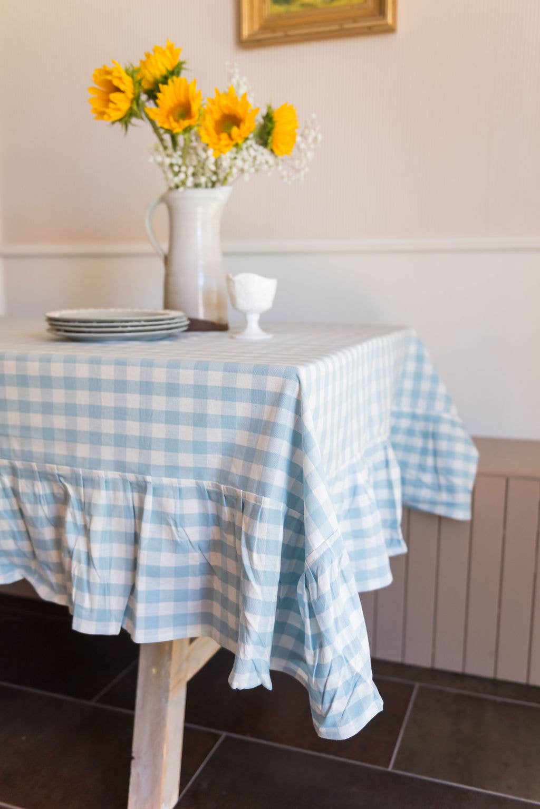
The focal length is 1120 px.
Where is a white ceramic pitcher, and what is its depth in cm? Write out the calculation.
Location: (193, 254)
Edge pixels: (186, 189), (201, 329)
Apparent span = √((201 − 186)² + (329 − 189)²) = 141 px
True span ≈ 27.6 cm
Depth = focal length × true span ÷ apparent span = 1120 × 27.6 ÷ 141 = 219.2 cm
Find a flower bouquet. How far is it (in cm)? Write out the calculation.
Location: (200, 161)
Edge pixels: (171, 42), (224, 326)
Apparent span = √((224 − 171)² + (326 − 42)²) = 289 px
True span ≈ 54.5 cm
Depth = focal length × true span ÷ apparent span = 1120 × 54.5 ÷ 289 = 211.2 cm
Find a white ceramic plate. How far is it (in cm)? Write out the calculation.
Location: (116, 324)
Edge pixels: (47, 324), (187, 322)
Apparent span = √((187 − 47)² + (324 − 322)²) = 140 px
True span ≈ 23.9 cm
Depth = focal length × true span ÷ apparent span = 1120 × 23.9 ÷ 140 = 191.2 cm
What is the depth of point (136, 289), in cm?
281.0
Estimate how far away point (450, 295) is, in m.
2.53
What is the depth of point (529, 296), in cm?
247.6
